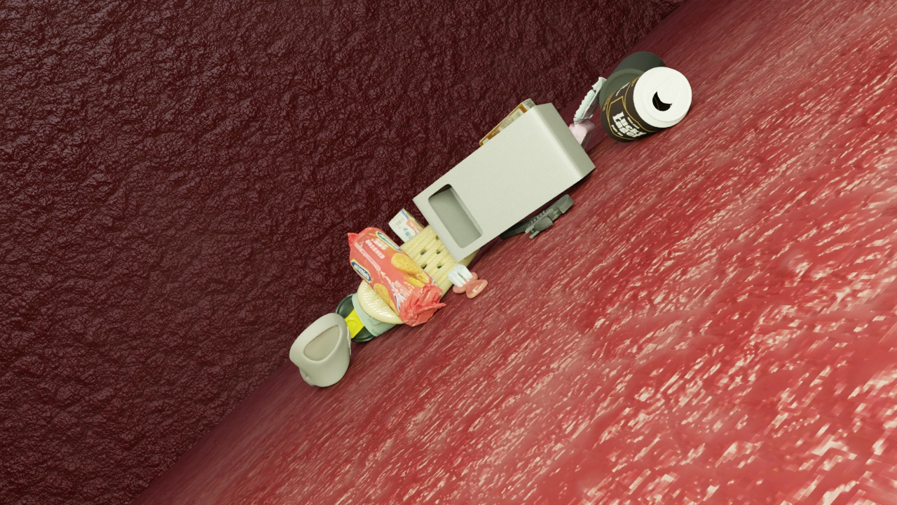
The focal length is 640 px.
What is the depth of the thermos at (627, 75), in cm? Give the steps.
Opposite edges: (598, 102), (662, 60)
Actual size across the line of sight ≈ 12.2 cm
Apparent size = √((662 - 598)² + (102 - 60)²) = 77 px
Distance = focal length · actual size / apparent size = 640 · 12.2 / 77 = 101.4 cm
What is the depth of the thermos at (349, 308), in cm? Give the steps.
Opposite edges: (342, 299), (365, 342)
Actual size across the line of sight ≈ 9.9 cm
Apparent size = √((365 - 342)² + (342 - 299)²) = 49 px
Distance = focal length · actual size / apparent size = 640 · 9.9 / 49 = 129.3 cm
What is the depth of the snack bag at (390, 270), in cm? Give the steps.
Opposite edges: (348, 233), (432, 315)
Actual size across the line of sight ≈ 17.2 cm
Apparent size = √((432 - 348)² + (315 - 233)²) = 117 px
Distance = focal length · actual size / apparent size = 640 · 17.2 / 117 = 94.1 cm
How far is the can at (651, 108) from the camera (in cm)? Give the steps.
Opposite edges: (603, 126), (689, 83)
Actual size across the line of sight ≈ 12.2 cm
Apparent size = √((689 - 603)² + (126 - 83)²) = 96 px
Distance = focal length · actual size / apparent size = 640 · 12.2 / 96 = 81.3 cm
